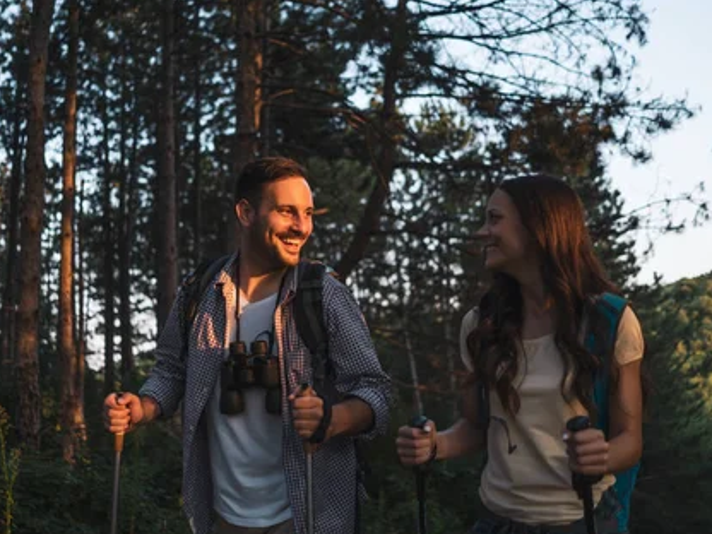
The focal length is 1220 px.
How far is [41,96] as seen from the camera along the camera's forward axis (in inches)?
623

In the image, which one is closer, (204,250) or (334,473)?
(334,473)

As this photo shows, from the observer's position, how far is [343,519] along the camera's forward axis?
173 inches

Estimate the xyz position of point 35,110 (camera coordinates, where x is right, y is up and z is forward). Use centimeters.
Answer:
(-412, 201, 1551)

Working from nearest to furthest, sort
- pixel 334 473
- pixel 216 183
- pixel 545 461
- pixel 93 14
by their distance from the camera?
pixel 545 461 → pixel 334 473 → pixel 93 14 → pixel 216 183

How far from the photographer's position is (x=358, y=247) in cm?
1469

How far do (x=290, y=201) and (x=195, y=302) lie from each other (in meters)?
0.55

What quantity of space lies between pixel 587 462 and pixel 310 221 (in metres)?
1.70

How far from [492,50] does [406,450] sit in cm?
1052

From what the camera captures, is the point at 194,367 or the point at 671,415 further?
the point at 671,415

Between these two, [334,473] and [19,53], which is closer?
[334,473]

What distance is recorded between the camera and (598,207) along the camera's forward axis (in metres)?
17.7

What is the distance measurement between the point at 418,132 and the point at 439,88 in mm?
984

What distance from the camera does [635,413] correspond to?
361 centimetres

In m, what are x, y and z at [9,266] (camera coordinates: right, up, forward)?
(-8.82, 0.02, 30.78)

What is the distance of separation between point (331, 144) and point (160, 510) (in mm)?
8811

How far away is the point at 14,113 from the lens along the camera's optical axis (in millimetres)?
33115

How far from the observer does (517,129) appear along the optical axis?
1398cm

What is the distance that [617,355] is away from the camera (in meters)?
3.63

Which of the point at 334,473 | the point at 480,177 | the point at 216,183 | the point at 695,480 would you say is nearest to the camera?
the point at 334,473

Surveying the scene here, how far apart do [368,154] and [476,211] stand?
10.5ft

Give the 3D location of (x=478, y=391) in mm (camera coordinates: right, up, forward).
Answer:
(391, -397, 3939)

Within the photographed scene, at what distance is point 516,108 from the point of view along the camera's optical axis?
46.1 ft
